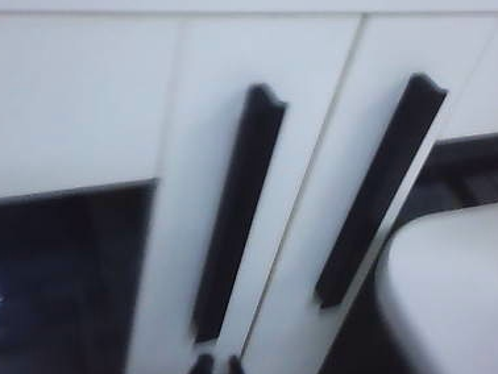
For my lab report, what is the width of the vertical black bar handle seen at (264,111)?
1.5 cm
